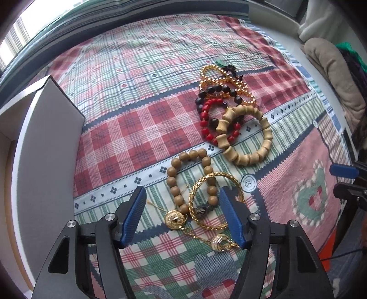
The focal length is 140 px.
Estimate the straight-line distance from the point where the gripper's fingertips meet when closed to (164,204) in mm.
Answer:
35

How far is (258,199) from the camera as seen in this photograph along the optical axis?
5.97 inches

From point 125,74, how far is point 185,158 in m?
0.182

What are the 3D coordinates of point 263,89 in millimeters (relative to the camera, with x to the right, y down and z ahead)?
(152, -118, 213)

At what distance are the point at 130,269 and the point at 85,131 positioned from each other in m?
0.193

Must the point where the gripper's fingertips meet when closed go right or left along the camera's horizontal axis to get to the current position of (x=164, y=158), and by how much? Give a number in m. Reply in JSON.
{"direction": "left", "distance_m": 0.021}

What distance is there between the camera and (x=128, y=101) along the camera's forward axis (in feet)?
0.610

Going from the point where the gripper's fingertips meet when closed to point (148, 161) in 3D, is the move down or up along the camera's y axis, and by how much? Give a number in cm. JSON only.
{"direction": "up", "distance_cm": 2.4}

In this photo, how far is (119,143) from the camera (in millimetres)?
166

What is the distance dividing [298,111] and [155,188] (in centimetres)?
30.0

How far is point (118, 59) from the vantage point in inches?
8.65

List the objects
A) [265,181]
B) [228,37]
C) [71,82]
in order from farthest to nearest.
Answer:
[228,37], [71,82], [265,181]

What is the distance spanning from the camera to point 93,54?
0.224m

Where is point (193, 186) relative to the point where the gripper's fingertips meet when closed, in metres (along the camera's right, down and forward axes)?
(0.013, 0.003, 0.026)

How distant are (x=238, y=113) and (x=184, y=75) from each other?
0.361 feet

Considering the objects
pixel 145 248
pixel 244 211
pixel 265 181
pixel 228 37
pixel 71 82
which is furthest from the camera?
pixel 228 37

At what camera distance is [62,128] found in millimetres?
124

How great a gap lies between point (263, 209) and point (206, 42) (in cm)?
32.8

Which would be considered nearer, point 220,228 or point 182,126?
point 220,228

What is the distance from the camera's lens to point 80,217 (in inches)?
5.23

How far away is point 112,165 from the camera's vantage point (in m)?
0.156

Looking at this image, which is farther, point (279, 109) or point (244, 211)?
point (279, 109)

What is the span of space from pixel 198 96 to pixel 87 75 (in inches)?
8.92

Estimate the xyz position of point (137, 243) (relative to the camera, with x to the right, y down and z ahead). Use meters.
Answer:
(-0.051, 0.103, 0.132)

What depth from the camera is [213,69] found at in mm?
216

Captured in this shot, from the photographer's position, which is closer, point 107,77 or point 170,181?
point 170,181

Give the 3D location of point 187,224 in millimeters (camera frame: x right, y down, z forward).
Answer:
(6, 80, 143)
